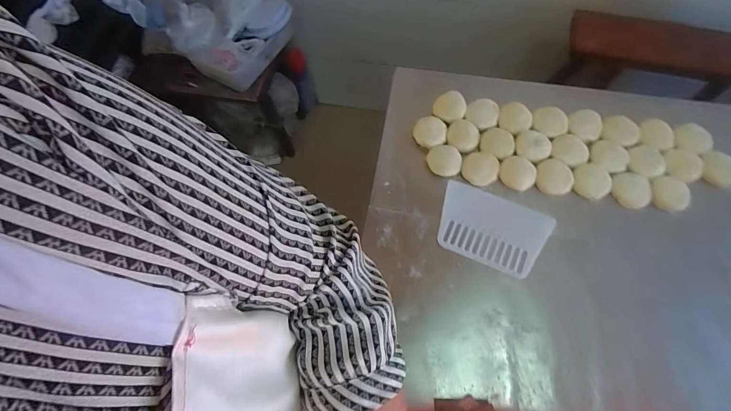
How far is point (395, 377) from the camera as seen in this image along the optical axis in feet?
0.94

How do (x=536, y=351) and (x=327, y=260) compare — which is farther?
(x=536, y=351)

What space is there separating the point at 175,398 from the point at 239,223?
95 mm

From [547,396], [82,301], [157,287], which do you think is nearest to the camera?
[82,301]

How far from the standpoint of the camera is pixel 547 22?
123.2cm

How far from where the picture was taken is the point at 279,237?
0.25 metres

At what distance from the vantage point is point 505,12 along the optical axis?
47.10 inches

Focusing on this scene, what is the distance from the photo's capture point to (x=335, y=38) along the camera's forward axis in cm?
143.7

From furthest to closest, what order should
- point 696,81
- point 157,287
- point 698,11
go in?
1. point 698,11
2. point 696,81
3. point 157,287

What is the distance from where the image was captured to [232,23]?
109.3 cm

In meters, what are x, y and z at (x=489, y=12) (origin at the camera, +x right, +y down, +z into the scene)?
(0.411, -0.639, 1.203)

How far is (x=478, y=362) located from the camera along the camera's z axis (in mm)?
501

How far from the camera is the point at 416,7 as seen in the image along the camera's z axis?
1.27m

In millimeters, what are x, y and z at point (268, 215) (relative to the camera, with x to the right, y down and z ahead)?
(-65, 7, 242)

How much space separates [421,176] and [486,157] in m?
0.11

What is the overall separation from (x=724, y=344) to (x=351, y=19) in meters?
1.34

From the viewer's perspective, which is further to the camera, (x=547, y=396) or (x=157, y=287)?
(x=547, y=396)

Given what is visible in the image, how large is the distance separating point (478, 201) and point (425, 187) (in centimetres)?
8.6

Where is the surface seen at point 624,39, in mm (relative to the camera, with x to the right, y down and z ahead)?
(656, -421, 921)

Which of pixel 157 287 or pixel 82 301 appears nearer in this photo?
pixel 82 301

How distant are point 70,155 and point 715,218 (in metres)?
0.77

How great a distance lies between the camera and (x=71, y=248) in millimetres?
147

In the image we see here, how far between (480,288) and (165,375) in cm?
43.1
